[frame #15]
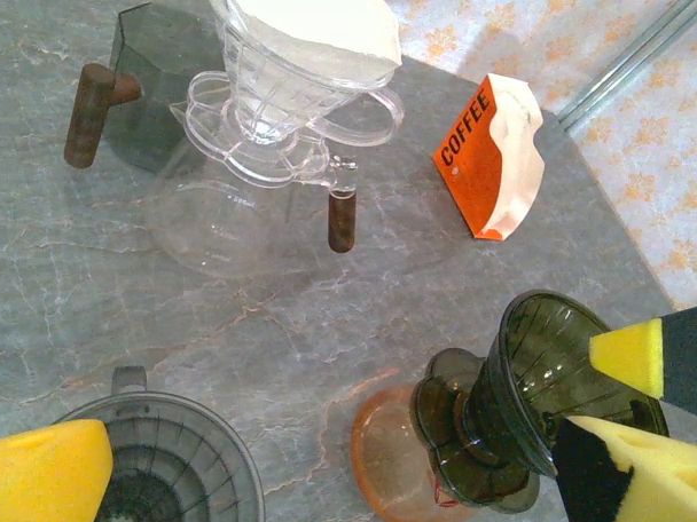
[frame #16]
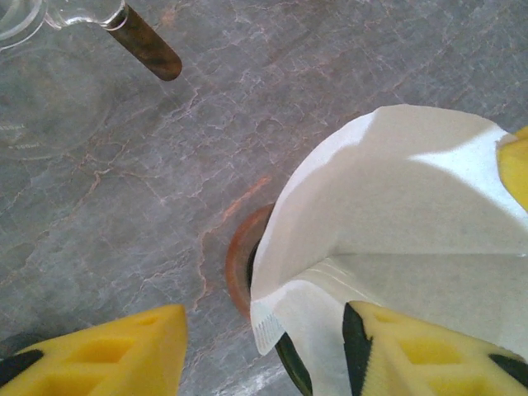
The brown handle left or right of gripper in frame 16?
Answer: Left
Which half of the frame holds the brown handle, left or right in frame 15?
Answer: Left
